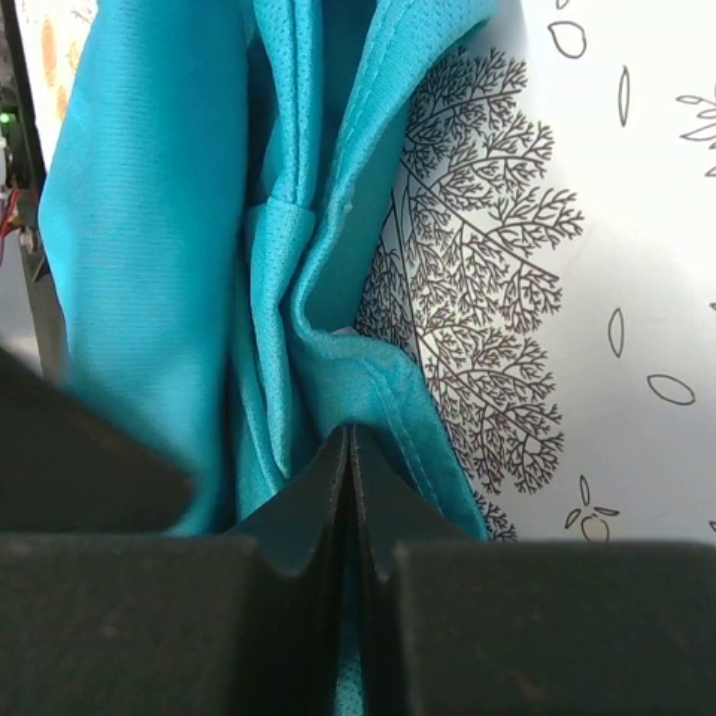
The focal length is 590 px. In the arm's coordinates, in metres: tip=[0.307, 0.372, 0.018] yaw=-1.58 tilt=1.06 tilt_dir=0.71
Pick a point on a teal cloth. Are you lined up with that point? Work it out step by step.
Teal cloth: pixel (221, 179)
Going straight down, the gripper lands at: (350, 439)
Gap right in the picture ≈ -0.005 m
Gap up in the picture ≈ 0.062 m
Picture right, in the arm's axes = (cos(yaw), sin(yaw)) = (cos(-1.58), sin(-1.58)) = (-0.009, -1.000)
Picture up, in the arm's axes = (-sin(yaw), cos(yaw)) = (1.000, -0.009)
Move = gap right × picture right + gap up × picture up = -0.005 × (-0.009, -1.000) + 0.062 × (1.000, -0.009) = (0.062, 0.004) m
Target = tip + move = (0.307, 0.372) + (0.062, 0.004) = (0.369, 0.376) m
Length of the move = √(0.062² + 0.004²) = 0.062 m
Lined up (within 0.02 m)? 0.062 ≥ 0.02, so no
